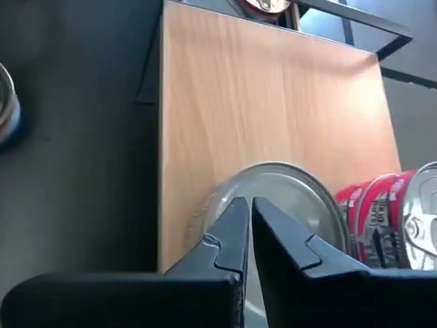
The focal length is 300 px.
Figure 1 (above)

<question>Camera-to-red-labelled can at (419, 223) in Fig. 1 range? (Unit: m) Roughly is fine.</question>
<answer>0.15 m</answer>
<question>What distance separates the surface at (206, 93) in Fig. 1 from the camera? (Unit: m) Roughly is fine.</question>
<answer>0.19 m</answer>
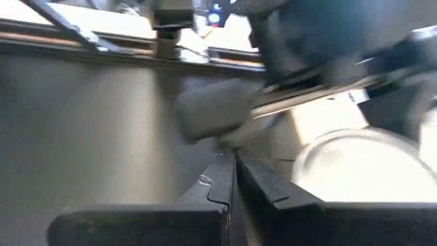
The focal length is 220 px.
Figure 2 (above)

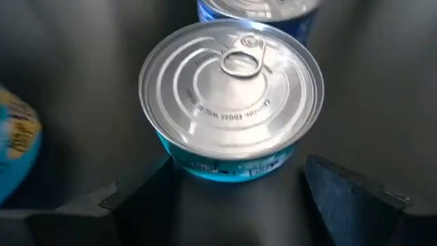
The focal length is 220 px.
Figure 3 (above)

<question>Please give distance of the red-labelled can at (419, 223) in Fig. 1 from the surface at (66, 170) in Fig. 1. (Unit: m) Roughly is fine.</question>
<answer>0.29 m</answer>
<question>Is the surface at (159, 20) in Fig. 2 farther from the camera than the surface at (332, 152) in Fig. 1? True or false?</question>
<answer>true</answer>
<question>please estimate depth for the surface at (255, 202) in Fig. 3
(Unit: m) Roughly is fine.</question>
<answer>0.10 m</answer>
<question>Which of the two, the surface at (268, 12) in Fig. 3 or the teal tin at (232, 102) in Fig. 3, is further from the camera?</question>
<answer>the surface at (268, 12) in Fig. 3</answer>
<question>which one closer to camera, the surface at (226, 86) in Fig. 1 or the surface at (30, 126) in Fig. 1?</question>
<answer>the surface at (226, 86) in Fig. 1</answer>
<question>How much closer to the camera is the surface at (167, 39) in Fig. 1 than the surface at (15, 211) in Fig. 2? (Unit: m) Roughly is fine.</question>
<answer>0.08 m</answer>
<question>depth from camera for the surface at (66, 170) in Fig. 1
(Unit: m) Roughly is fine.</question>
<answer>0.29 m</answer>
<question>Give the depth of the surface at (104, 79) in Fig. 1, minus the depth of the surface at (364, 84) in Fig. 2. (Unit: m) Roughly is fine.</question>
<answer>0.17 m</answer>
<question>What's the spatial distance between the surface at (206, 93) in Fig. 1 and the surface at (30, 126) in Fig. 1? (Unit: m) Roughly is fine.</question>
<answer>0.20 m</answer>
